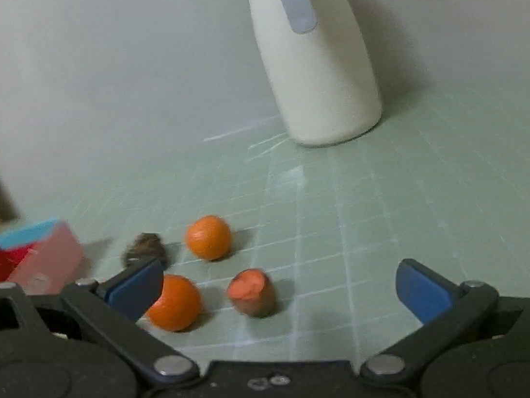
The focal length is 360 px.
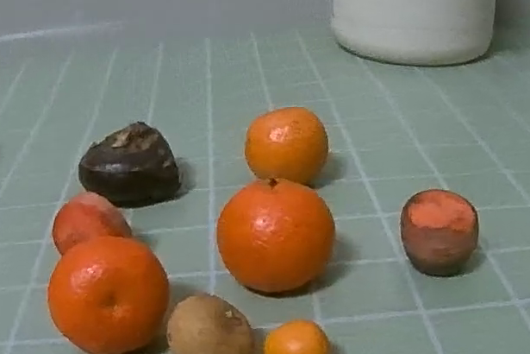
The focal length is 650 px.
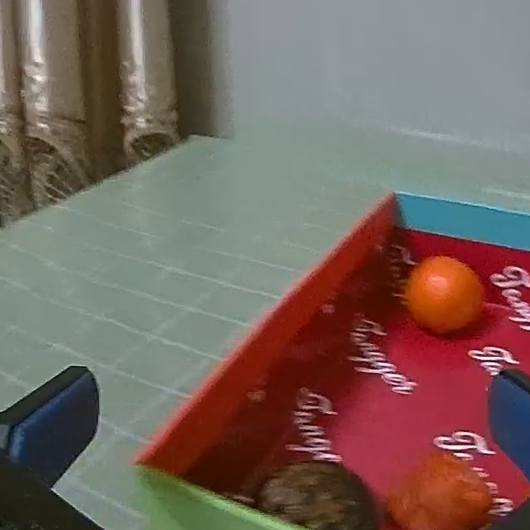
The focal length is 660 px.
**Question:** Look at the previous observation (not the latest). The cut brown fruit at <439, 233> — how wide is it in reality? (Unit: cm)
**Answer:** About 2.9cm.

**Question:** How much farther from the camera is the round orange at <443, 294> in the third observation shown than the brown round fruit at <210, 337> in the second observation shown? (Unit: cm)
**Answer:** 12.6cm.

